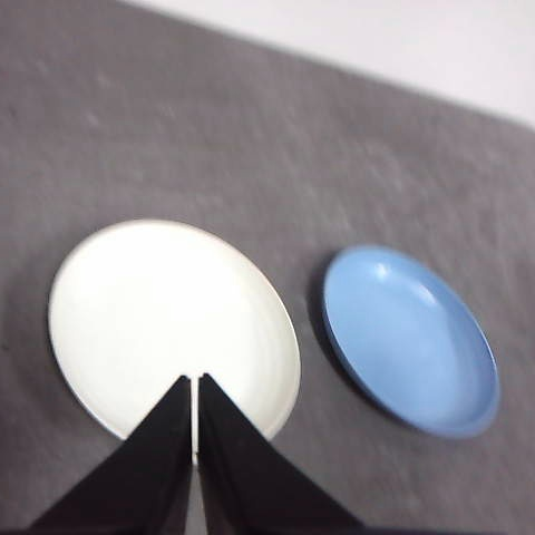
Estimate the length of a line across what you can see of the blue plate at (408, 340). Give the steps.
Actual size ~ 20.6 cm
Edges: (331, 263), (490, 422)
Apparent size = sqrt((490 - 331)**2 + (422 - 263)**2) = 225 px
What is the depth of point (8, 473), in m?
0.302
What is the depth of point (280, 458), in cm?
8.3
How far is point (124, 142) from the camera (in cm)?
51.0
